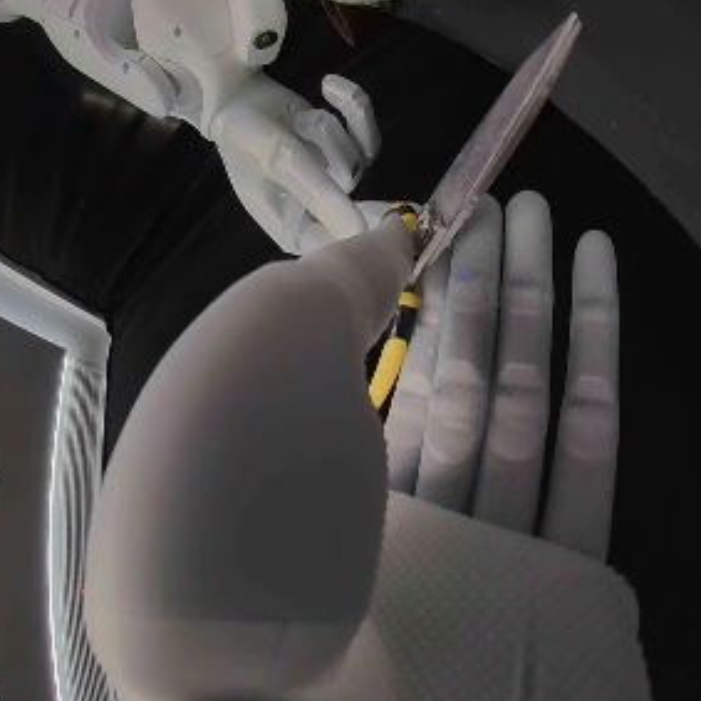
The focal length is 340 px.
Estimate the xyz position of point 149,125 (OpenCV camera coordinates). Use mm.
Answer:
(-747, -665, 1011)

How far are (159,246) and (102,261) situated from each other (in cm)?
33.2

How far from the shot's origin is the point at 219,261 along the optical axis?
1042 mm

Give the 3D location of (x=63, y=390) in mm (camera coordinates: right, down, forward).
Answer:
(-1278, 154, 1179)

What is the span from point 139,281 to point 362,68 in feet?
4.01

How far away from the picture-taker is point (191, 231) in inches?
47.79

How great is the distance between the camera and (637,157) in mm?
177

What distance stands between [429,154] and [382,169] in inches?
4.71

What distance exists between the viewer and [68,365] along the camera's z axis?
4.065 ft

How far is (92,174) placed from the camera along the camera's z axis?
1.05 metres

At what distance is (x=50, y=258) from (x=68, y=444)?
710 millimetres

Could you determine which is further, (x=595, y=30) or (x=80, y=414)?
(x=80, y=414)

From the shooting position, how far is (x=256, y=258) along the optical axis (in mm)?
937

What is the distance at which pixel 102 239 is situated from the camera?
4.081 feet

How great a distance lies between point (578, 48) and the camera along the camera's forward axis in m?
0.17

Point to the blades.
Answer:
(501, 147)

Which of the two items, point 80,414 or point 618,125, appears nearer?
point 618,125
